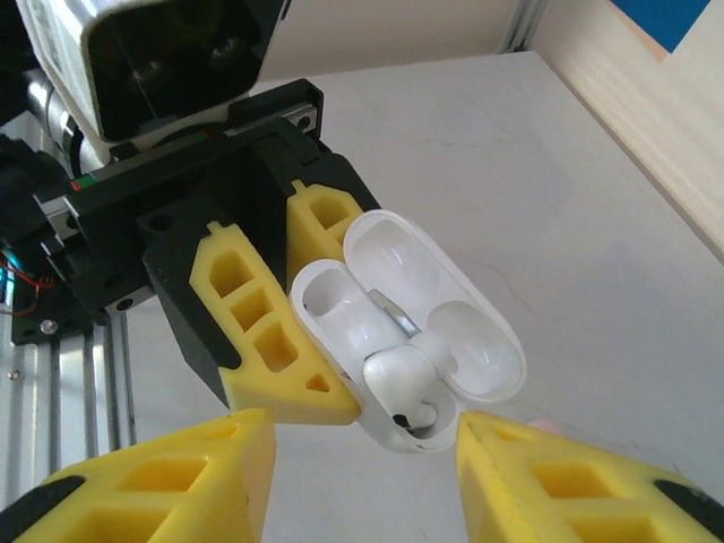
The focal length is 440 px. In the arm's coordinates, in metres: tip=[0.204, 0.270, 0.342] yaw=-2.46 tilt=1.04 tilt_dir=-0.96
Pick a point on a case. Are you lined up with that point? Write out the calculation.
Case: at (341, 311)
Where the gripper would land, going straight down: (316, 521)
Error right in the picture ≈ -0.006 m, after correcting for the viewing angle (in raw pixels, the point is right of the landing spot)
Error up in the picture ≈ 0.032 m
Picture right, in the arm's axes = (cos(yaw), sin(yaw)) = (cos(-2.46), sin(-2.46)) = (-0.777, -0.630)
Picture up, in the arm's axes = (-sin(yaw), cos(yaw)) = (0.630, -0.777)
Move = error right × picture right + error up × picture up = -0.006 × (-0.777, -0.630) + 0.032 × (0.630, -0.777) = (0.025, -0.021) m
New position = tip + move = (0.204, 0.270) + (0.025, -0.021) = (0.229, 0.249) m
Length of the move = √(0.025² + (-0.021)²) = 0.033 m
Lined up (within 0.02 m)? 0.033 ≥ 0.02, so no
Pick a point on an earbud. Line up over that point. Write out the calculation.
Earbud: at (402, 379)
Where the gripper would land, going straight down: (316, 521)
Error right in the picture ≈ 0.009 m
Error up in the picture ≈ 0.012 m
Picture right, in the arm's axes = (cos(yaw), sin(yaw)) = (cos(-2.46), sin(-2.46)) = (-0.777, -0.630)
Picture up, in the arm's axes = (-sin(yaw), cos(yaw)) = (0.630, -0.777)
Move = error right × picture right + error up × picture up = 0.009 × (-0.777, -0.630) + 0.012 × (0.630, -0.777) = (0.001, -0.015) m
New position = tip + move = (0.204, 0.270) + (0.001, -0.015) = (0.205, 0.255) m
Length of the move = √(0.001² + (-0.015)²) = 0.015 m
Lined up to begin with (within 0.02 m)? 0.015 < 0.02, so yes
